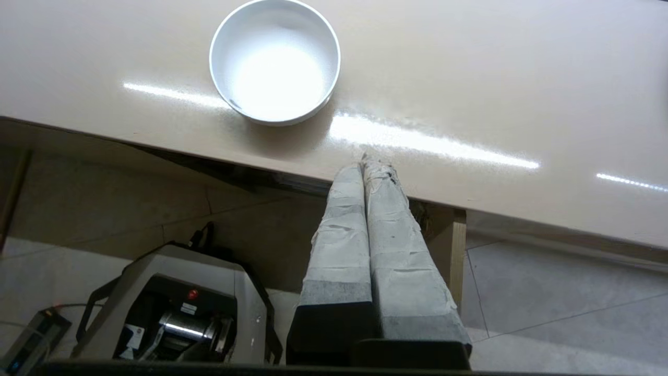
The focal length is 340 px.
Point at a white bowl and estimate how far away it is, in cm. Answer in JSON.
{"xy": [274, 54], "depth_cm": 35.3}
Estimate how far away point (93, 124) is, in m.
0.356
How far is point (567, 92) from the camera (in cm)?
38.5
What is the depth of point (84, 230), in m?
1.279
